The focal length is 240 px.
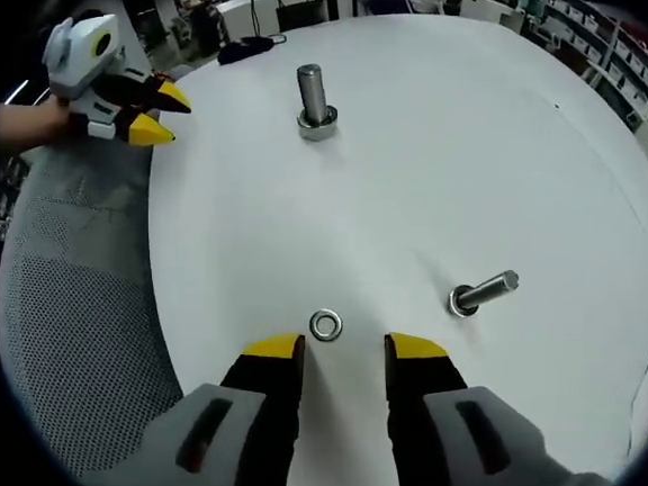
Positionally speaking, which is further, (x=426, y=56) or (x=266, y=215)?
(x=426, y=56)

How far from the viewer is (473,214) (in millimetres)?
153

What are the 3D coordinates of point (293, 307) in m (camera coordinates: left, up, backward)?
(0.020, -0.041, -0.146)

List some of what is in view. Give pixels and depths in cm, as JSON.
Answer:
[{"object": "white table", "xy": [432, 153], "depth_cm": 18.0}, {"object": "small stud", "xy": [483, 294], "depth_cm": 9.4}, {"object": "large stud", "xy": [315, 101], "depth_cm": 16.6}, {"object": "washer", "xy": [325, 325], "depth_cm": 13.9}]

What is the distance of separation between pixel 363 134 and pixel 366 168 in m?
0.042

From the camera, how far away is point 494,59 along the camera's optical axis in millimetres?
264

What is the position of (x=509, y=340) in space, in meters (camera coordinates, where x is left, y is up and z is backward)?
(-0.123, -0.068, -0.113)

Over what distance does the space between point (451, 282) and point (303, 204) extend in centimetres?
11.9

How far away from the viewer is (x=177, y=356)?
14.0cm

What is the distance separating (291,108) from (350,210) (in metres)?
0.150

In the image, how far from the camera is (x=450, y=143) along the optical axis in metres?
0.183

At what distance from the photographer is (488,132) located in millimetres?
185

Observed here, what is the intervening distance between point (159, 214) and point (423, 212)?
0.242m

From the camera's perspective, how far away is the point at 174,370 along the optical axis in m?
0.136

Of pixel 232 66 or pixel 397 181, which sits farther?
pixel 232 66

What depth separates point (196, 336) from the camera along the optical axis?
5.72 inches

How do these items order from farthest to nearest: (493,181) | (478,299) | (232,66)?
(232,66) > (493,181) > (478,299)

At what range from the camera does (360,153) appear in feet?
0.620
